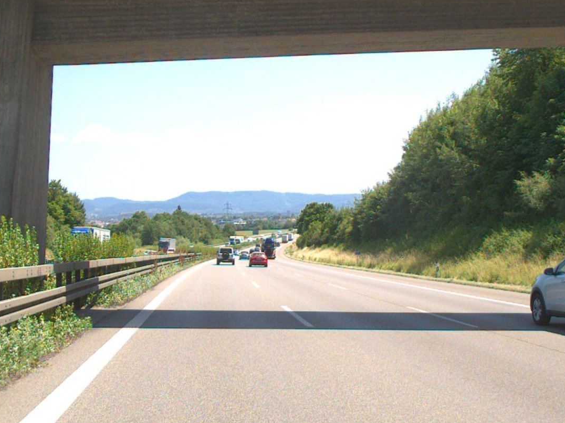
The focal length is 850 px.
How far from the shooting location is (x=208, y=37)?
18308 mm

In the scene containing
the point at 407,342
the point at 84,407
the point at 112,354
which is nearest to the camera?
the point at 84,407

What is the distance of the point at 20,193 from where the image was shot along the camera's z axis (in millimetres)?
17118

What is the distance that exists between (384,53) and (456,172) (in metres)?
51.9

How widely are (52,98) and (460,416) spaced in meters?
14.6

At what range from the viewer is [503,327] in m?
18.2

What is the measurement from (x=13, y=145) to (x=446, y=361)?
376 inches

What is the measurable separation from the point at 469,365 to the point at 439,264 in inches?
1976

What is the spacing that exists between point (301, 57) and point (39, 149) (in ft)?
21.4

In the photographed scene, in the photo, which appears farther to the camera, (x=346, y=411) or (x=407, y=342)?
(x=407, y=342)

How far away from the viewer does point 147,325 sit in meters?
17.1

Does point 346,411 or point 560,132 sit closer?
point 346,411

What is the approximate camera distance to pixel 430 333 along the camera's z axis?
54.5 ft

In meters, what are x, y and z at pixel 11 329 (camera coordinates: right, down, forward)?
(-3.79, 1.57, 11.62)

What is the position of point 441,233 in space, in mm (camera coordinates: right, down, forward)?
(13841, 1841, 74960)

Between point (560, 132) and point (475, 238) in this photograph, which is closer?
point (560, 132)

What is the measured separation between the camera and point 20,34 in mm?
17012

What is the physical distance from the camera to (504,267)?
46.6m

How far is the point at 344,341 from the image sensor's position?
14688mm

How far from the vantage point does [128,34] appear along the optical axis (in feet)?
59.0

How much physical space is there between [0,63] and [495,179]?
54264 mm

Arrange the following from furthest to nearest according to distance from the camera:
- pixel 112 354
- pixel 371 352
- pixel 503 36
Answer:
pixel 503 36, pixel 371 352, pixel 112 354

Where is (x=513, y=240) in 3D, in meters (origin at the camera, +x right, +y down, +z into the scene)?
(13.85, 1.71, 51.96)
